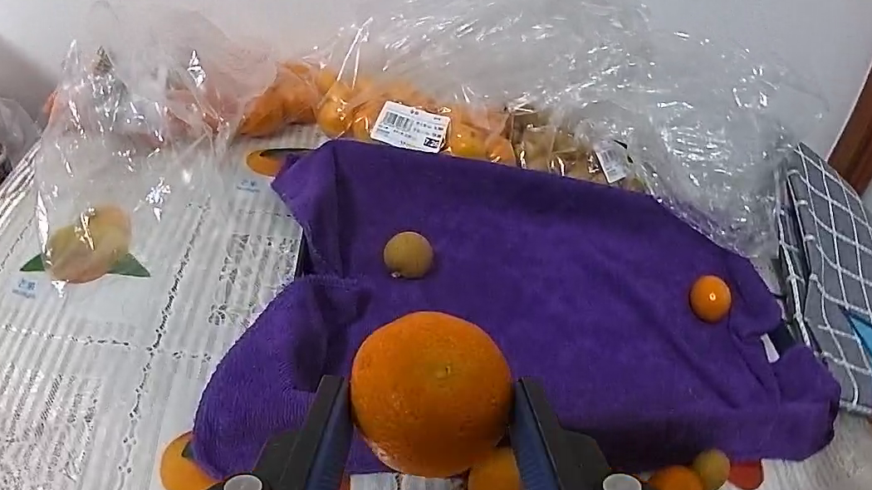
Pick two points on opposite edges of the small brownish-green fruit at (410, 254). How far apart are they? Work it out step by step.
True span ≈ 2.9 cm
Opposite edges: (383, 254), (433, 254)
Span in the image = 433 − 383 = 50 px
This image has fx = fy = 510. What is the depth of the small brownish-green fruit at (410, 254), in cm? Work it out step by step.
Depth = focal length × true span ÷ span in the image = 510 × 2.9 ÷ 50 = 29.6 cm
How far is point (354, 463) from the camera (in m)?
0.205
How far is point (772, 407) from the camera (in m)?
0.236
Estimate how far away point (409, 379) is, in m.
0.107
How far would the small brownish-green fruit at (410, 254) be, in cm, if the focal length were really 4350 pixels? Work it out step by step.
Depth = focal length × true span ÷ span in the image = 4350 × 2.9 ÷ 50 = 252.3 cm
